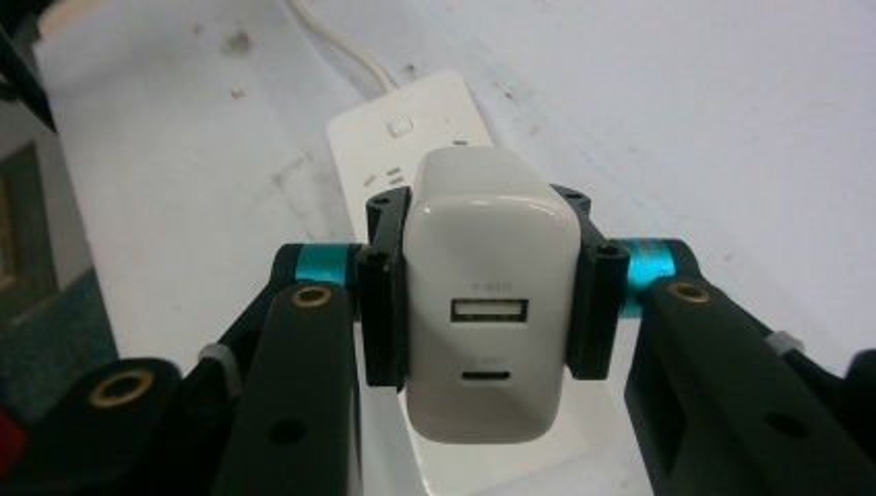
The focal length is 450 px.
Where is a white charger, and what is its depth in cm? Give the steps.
Pixel: (490, 244)
Edges: (408, 295), (571, 295)
Size in pixels = 571 - 408 = 163 px
True size ≈ 3.1 cm
Distance from the camera = focal length · true size / size in pixels = 450 · 3.1 / 163 = 8.6 cm
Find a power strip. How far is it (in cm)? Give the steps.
Pixel: (420, 118)
Edges: (342, 183), (481, 119)
Size in pixels = √((481 - 342)² + (183 - 119)²) = 153 px
True size ≈ 8.5 cm
Distance from the camera = focal length · true size / size in pixels = 450 · 8.5 / 153 = 25.0 cm
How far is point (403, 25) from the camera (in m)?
0.328
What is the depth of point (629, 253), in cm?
8.3
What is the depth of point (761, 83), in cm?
24.9
